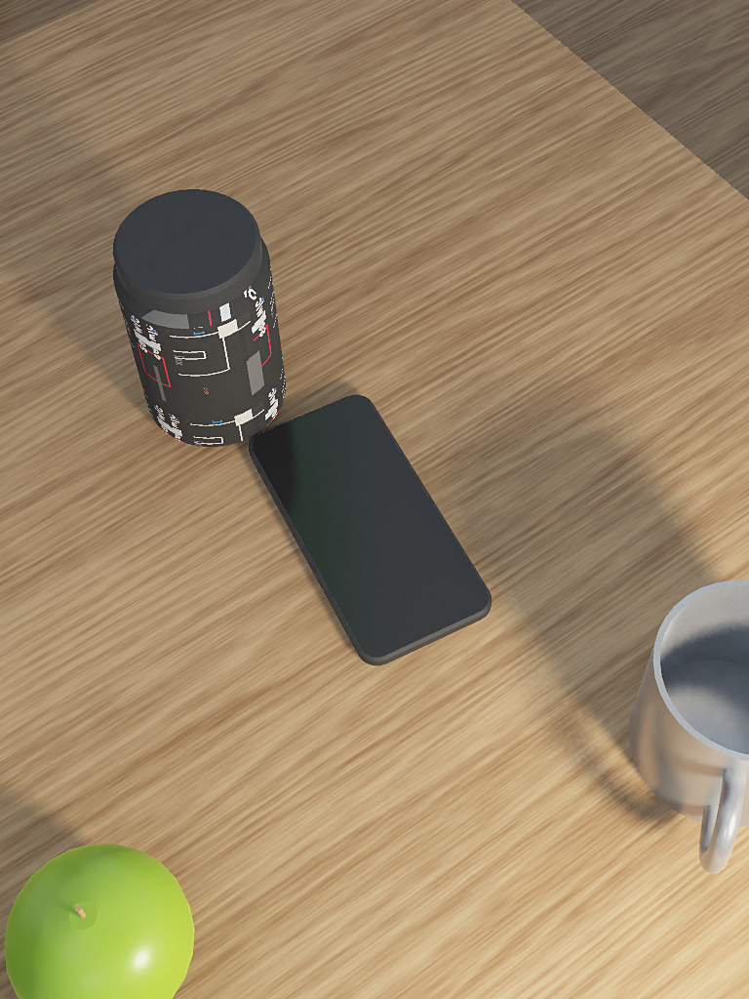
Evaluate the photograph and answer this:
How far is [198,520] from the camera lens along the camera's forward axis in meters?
0.749

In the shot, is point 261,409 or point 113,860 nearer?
point 113,860

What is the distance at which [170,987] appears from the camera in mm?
577

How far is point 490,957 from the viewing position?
622mm

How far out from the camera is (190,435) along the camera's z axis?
760 millimetres

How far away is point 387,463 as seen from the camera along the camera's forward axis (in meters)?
0.755

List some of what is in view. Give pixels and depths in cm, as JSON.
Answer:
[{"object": "jar", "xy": [201, 316], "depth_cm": 67.9}, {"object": "mug", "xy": [710, 705], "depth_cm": 68.0}]

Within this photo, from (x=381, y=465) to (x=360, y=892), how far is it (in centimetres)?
23.1

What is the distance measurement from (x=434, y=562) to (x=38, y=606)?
0.684 feet

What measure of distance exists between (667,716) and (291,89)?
526 millimetres

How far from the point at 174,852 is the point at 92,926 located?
9.3cm

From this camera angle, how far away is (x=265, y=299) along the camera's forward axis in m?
0.700

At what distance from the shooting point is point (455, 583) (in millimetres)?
715

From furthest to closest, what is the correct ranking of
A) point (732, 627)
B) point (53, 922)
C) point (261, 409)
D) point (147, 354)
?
1. point (261, 409)
2. point (147, 354)
3. point (732, 627)
4. point (53, 922)

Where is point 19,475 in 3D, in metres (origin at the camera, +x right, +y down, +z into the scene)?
(-0.197, -0.013, 0.767)

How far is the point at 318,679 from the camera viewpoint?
697 millimetres

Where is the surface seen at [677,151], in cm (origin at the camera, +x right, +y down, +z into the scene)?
(19.5, -22.4, 88.8)

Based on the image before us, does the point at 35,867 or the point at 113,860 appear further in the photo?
the point at 35,867
